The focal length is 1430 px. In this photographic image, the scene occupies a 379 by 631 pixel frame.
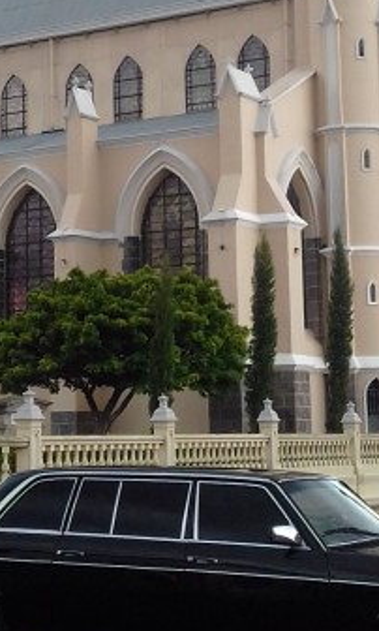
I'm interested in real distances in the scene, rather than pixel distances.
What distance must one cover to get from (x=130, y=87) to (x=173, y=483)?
35.6 m

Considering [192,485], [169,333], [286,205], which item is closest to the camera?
[192,485]

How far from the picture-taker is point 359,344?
40.0 m

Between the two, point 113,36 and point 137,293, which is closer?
point 137,293

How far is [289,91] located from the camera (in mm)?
39791

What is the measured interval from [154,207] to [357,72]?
7.09 m

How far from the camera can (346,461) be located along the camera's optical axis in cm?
2849

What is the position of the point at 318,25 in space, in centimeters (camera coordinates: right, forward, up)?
(377, 4125, 846)

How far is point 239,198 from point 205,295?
177 inches

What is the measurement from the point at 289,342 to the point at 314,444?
401 inches

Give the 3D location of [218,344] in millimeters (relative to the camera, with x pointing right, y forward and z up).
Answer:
(662, 32882, -649)

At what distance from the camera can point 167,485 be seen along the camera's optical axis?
10.6 m

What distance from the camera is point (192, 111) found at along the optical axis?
142ft

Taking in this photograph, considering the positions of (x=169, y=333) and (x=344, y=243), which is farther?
(x=344, y=243)

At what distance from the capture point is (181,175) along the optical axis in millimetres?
39875

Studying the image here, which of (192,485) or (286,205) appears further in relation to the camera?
(286,205)

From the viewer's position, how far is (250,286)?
36905mm

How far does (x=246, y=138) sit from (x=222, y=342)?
722cm

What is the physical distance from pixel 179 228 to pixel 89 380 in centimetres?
810

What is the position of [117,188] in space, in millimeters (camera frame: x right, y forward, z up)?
(-2076, 40902, 3636)

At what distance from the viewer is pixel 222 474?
10.5 m

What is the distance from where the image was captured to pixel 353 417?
2979 centimetres

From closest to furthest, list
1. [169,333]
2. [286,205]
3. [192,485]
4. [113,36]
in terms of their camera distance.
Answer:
[192,485] < [169,333] < [286,205] < [113,36]
